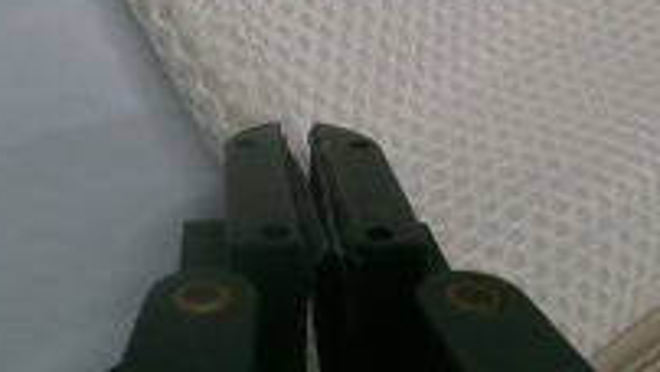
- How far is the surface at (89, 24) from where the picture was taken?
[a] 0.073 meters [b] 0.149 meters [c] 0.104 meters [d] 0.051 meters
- [c]
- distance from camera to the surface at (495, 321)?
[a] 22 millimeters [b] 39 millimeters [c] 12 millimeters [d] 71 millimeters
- [d]
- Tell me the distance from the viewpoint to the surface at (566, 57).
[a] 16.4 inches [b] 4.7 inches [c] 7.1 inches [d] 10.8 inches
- [c]
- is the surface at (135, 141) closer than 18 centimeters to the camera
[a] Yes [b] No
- [a]
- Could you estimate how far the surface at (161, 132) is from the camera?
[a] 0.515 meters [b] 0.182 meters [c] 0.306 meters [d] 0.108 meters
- [d]
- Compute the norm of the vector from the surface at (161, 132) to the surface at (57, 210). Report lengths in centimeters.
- 2.1 centimeters.
